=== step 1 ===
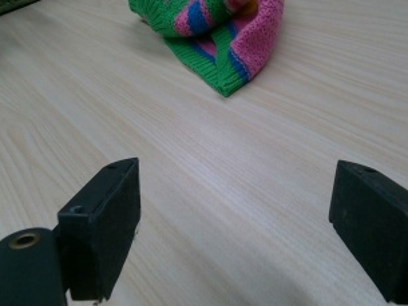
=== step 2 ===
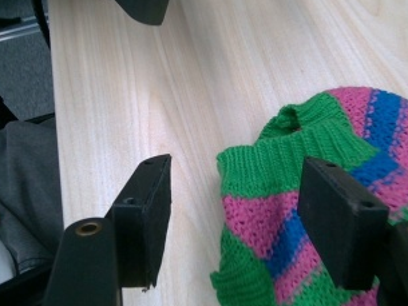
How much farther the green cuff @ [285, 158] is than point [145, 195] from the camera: 57 millimetres.
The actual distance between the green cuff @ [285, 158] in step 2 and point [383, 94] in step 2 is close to 71 millimetres.
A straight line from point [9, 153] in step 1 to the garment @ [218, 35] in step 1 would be 189 millimetres long.
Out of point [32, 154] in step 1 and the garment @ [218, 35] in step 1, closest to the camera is point [32, 154] in step 1.
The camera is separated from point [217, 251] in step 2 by 162 millimetres.
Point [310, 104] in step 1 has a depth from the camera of 197 millimetres.
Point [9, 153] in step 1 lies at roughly 210 millimetres from the camera.
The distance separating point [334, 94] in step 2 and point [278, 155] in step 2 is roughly 56 millimetres.
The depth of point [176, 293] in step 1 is 131 millimetres.
